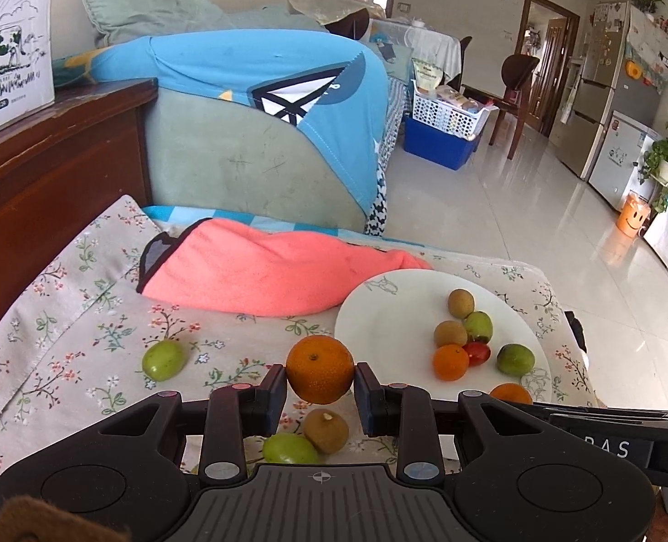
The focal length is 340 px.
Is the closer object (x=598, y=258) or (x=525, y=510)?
(x=525, y=510)

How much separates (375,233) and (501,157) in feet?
6.830

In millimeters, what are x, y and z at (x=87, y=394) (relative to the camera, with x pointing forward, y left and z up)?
(202, 193, -94)

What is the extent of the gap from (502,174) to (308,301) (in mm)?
1973

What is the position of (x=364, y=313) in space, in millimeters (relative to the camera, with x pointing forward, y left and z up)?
(302, -27, -38)

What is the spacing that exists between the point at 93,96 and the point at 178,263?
8.83 inches

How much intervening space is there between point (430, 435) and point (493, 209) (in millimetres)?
1522

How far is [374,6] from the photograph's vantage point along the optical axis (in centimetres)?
165.1

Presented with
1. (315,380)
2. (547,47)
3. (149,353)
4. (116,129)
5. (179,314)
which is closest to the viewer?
(315,380)

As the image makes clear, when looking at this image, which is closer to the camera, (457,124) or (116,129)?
(116,129)

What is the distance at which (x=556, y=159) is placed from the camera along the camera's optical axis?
2.781 m

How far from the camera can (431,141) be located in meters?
1.678

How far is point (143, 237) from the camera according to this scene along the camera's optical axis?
369 mm

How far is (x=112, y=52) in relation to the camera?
0.341m

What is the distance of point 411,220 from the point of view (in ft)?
3.880

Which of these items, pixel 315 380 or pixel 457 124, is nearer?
pixel 315 380

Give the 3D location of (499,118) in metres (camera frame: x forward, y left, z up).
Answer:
(2.281, -1.313, 1.224)

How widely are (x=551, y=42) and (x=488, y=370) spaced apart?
5.586 m

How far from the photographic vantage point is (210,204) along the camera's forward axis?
0.460 metres

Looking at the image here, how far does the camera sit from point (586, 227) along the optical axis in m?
1.526

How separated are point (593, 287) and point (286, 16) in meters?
1.707

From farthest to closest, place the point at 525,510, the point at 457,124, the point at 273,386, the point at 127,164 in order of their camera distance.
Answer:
the point at 457,124
the point at 127,164
the point at 273,386
the point at 525,510

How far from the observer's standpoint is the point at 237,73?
343 mm
